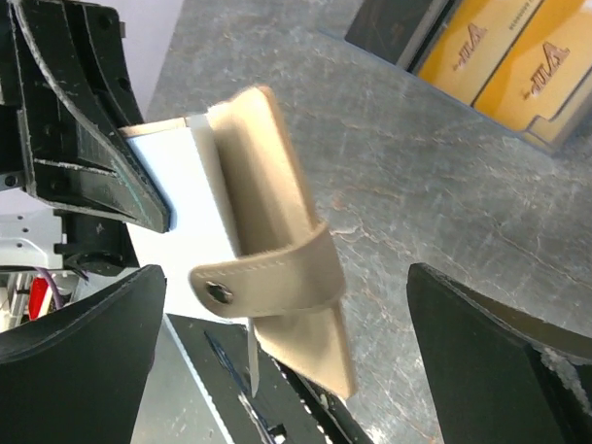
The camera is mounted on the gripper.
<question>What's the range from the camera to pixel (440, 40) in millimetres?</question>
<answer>About 319 millimetres</answer>
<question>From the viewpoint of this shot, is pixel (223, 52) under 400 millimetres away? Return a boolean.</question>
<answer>False</answer>
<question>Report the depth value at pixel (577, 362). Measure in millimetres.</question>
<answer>About 64 millimetres</answer>
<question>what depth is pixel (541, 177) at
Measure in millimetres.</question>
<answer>About 264 millimetres</answer>
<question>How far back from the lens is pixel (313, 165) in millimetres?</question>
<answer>About 414 millimetres</answer>
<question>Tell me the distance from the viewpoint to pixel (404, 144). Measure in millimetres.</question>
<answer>About 339 millimetres</answer>
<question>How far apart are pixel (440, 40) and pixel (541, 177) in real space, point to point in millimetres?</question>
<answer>About 131 millimetres</answer>
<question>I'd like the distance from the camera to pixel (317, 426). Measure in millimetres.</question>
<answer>About 376 millimetres</answer>
